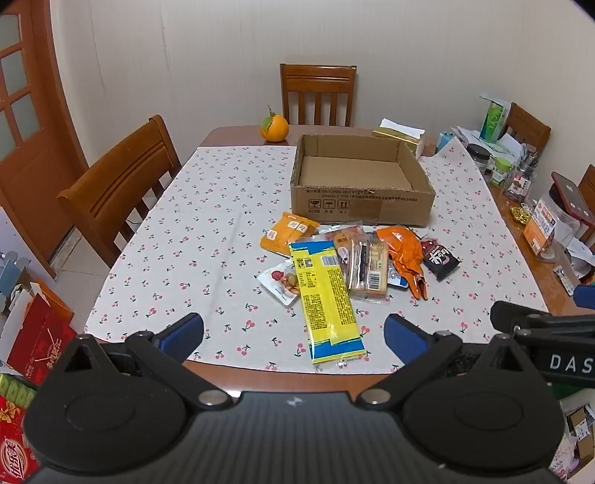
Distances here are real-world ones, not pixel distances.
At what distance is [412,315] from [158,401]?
365 mm

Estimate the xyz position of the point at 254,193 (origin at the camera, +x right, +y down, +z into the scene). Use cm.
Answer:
(-8.2, -11.6, 56.0)

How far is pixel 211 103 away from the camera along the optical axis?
4.545 ft

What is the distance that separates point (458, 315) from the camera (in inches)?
13.66

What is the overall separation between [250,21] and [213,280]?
1.37 metres

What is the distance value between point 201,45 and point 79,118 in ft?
3.60

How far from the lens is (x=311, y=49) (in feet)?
3.77

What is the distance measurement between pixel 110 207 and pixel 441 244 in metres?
0.67

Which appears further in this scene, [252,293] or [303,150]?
[303,150]

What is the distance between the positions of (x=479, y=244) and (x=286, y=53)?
1.30 m

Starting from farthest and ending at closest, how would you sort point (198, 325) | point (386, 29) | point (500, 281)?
point (386, 29) > point (500, 281) > point (198, 325)

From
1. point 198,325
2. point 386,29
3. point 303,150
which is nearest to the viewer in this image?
point 198,325

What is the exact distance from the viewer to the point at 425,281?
1.299 feet

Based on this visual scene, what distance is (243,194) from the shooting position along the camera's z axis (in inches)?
22.06

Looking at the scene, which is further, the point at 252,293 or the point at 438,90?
the point at 438,90

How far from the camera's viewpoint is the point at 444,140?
0.65 meters

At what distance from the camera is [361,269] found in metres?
0.38

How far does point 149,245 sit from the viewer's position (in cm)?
45.9

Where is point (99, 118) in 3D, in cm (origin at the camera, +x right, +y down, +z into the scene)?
(-135.8, -91.8, 140.9)

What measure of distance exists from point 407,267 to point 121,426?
40.1 cm

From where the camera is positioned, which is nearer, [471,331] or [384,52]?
[471,331]

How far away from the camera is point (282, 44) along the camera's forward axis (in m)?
1.14

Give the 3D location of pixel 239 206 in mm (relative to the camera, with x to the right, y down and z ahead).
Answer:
(-107, -86, 530)
